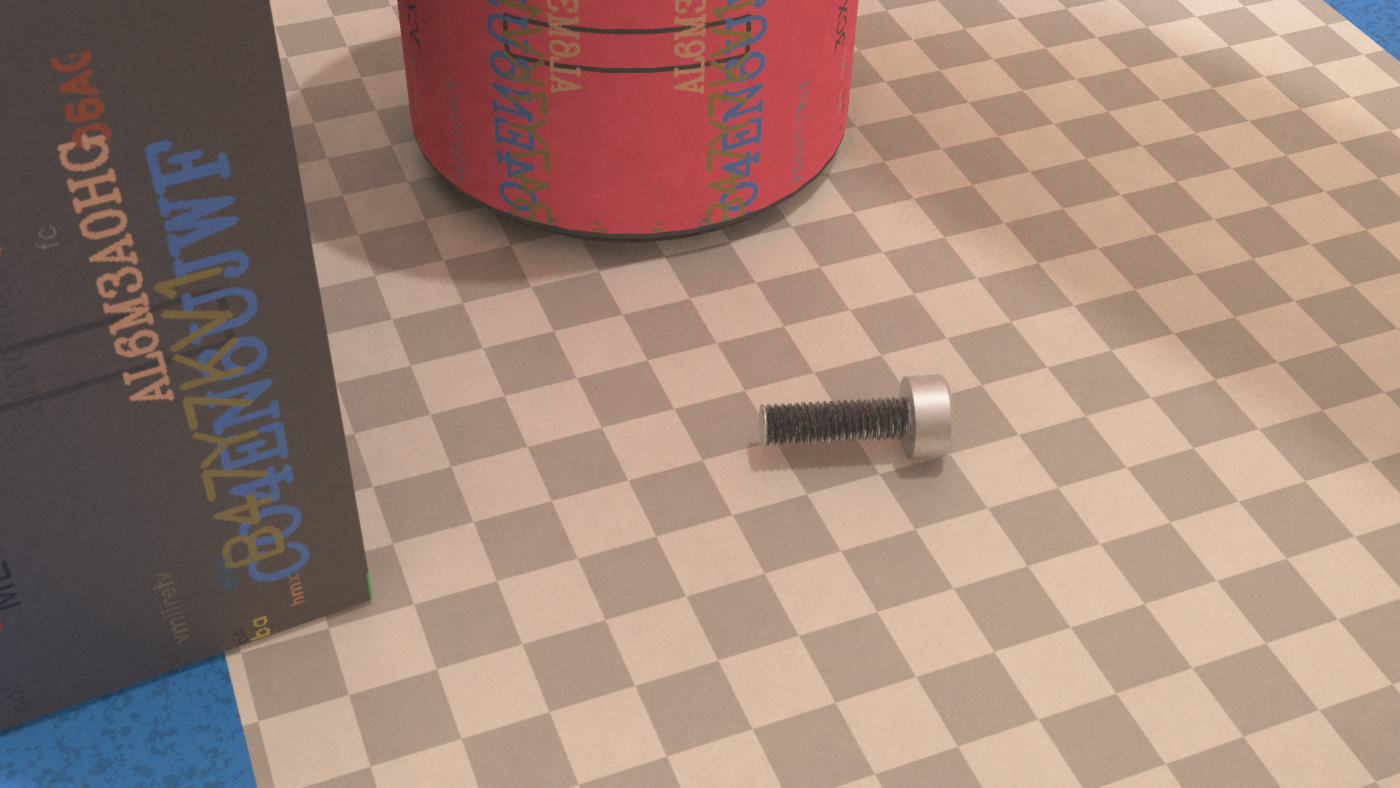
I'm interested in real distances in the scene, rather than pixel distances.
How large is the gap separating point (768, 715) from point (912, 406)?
4.9 centimetres

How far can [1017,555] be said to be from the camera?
22.4cm

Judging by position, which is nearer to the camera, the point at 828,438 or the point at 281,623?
the point at 281,623

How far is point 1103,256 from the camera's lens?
27.0 centimetres

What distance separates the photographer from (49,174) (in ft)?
0.518

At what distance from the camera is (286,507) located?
0.199m

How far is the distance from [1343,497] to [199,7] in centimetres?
16.2

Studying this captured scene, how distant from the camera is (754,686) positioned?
20.8cm

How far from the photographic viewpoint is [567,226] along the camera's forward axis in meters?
0.264

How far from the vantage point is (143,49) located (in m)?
0.154

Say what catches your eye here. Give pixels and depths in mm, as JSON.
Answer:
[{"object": "bolt", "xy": [872, 419], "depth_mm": 231}]

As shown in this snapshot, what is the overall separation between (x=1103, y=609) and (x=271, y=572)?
0.104m

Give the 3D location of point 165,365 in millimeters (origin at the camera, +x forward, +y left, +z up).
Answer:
(178, 56, 3)

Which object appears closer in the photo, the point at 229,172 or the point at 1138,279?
the point at 229,172

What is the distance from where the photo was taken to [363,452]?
9.28 inches

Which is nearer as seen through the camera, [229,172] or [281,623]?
[229,172]

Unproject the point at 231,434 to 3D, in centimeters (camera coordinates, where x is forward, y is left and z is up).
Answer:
(18.8, 5.1, -0.4)
